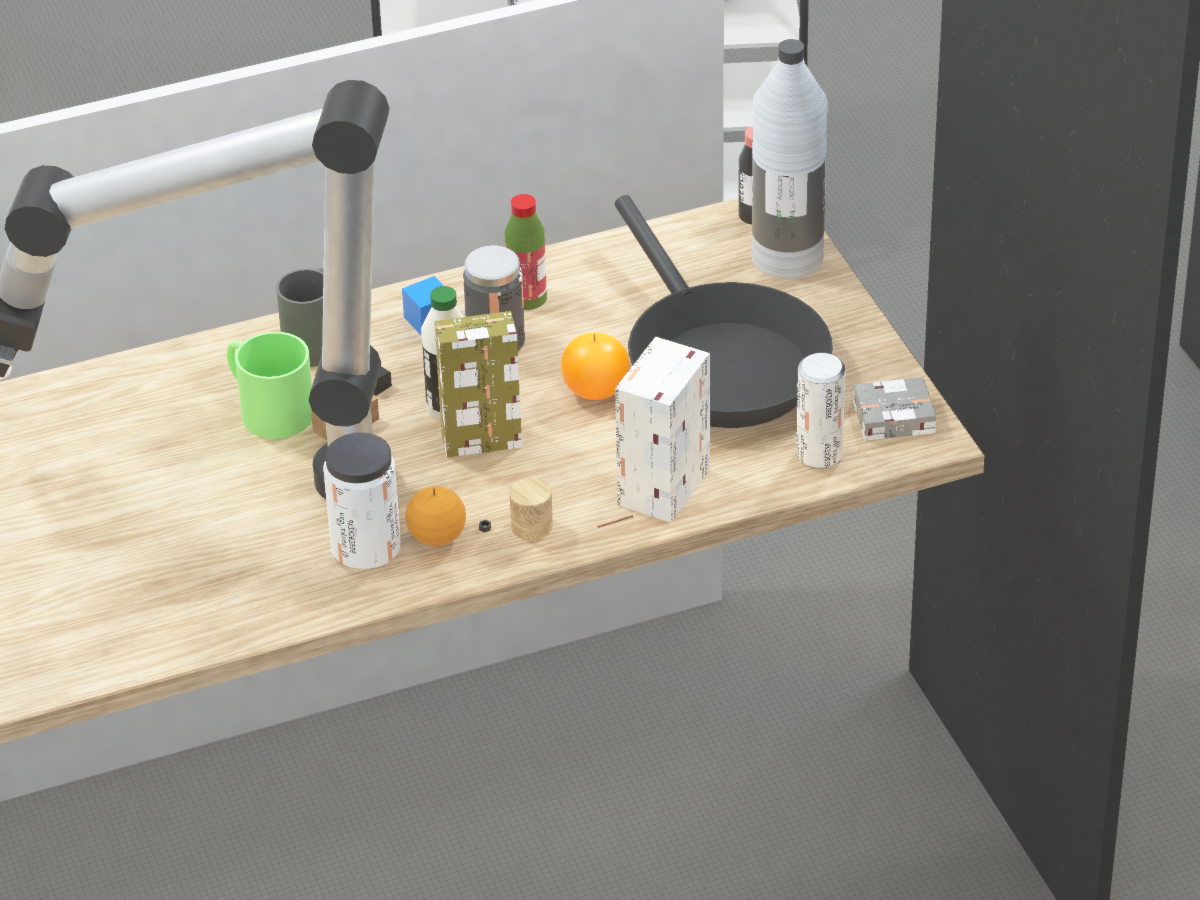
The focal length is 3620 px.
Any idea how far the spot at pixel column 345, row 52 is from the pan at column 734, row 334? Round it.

Going straight from the spot at pixel column 345, row 52 to the pan at column 734, row 334 covers 0.6 meters.

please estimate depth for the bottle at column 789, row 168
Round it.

Looking through the camera, the bottle at column 789, row 168 is about 4.3 meters away.

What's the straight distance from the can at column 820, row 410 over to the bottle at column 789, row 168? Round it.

The Euclidean distance from the can at column 820, row 410 to the bottle at column 789, row 168 measures 0.4 meters.

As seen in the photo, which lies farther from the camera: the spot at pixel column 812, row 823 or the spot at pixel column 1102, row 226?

Of the two, the spot at pixel column 812, row 823 and the spot at pixel column 1102, row 226, the farther is the spot at pixel column 812, row 823.

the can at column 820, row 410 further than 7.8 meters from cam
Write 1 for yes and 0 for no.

0

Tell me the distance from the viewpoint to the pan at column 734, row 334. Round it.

The pan at column 734, row 334 sits 4.3 meters from the camera.

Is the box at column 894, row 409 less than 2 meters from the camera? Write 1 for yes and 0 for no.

0

